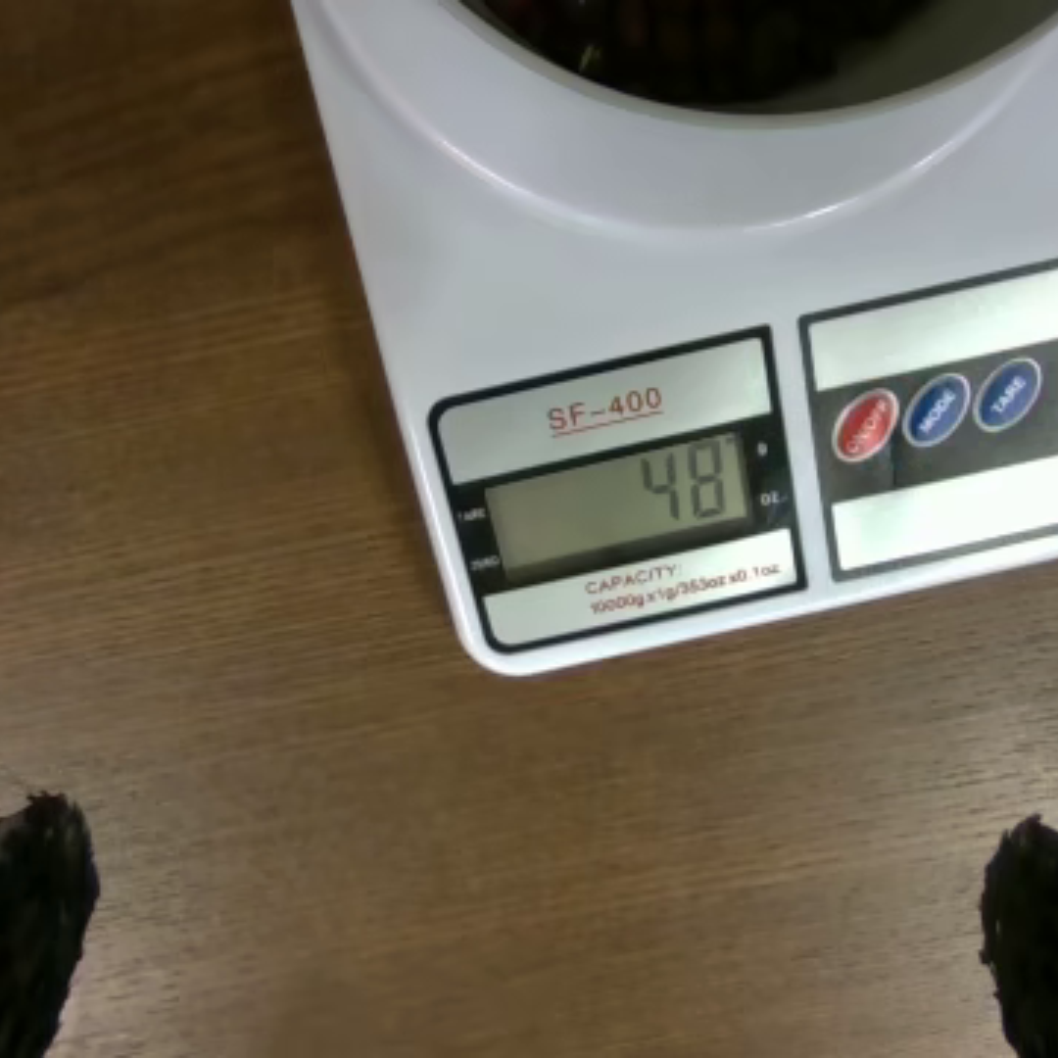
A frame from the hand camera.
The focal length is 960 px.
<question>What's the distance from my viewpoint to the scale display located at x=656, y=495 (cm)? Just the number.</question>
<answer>19.4</answer>
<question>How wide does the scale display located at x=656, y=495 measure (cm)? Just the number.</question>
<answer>1.8</answer>
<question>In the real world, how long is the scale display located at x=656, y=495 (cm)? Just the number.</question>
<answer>5.1</answer>
